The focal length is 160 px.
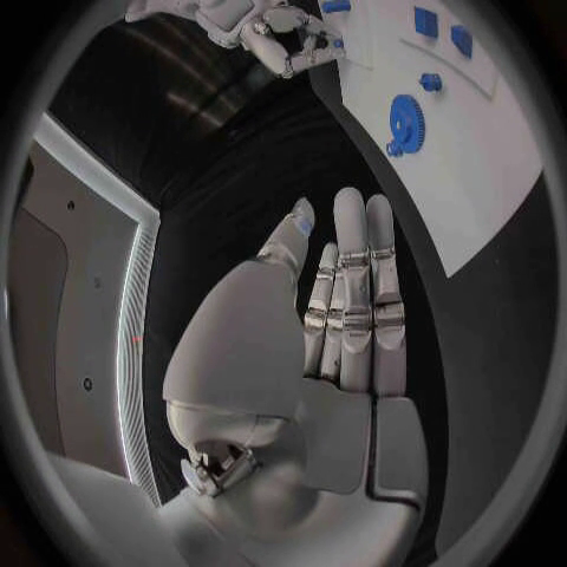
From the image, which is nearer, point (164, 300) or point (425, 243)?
point (425, 243)

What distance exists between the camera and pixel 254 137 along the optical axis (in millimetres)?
1014

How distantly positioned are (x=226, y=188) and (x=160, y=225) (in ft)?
3.071

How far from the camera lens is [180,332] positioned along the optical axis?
0.976 meters

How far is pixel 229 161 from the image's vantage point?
1.067 m

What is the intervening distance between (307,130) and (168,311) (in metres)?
1.447

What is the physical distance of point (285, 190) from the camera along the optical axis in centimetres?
85.6

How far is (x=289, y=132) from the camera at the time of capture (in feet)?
2.980

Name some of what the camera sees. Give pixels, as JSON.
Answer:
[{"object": "gear", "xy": [404, 119]}]

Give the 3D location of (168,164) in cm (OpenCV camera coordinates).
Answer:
(-101.8, -82.0, 102.4)

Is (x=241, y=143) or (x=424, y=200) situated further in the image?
(x=241, y=143)

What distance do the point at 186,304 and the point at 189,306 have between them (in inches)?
1.78

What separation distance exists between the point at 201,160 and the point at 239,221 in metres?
0.710

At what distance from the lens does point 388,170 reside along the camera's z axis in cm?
23.1

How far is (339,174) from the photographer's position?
0.759 meters

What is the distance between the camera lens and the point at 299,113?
2.982 feet

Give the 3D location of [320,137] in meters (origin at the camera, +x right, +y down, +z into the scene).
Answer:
(0.207, -0.720, 0.829)
